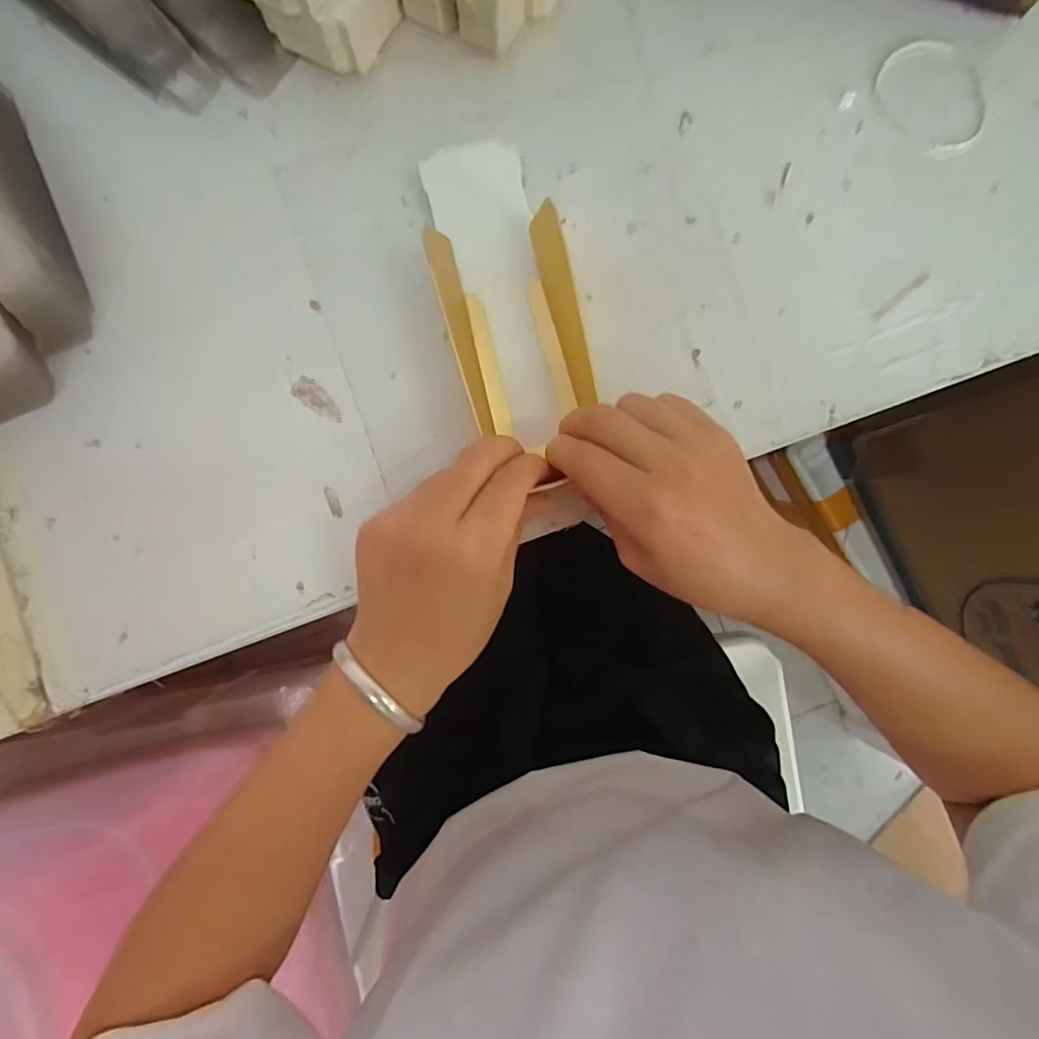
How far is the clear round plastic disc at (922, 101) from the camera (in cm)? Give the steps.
Edges: (873, 95), (982, 95)
True size ≈ 6.0 cm
Apparent size = 982 − 873 = 109 px
Focal length ≈ 530 px
Distance from the camera = focal length × true size ÷ apparent size = 530 × 6.0 ÷ 109 = 29.2 cm
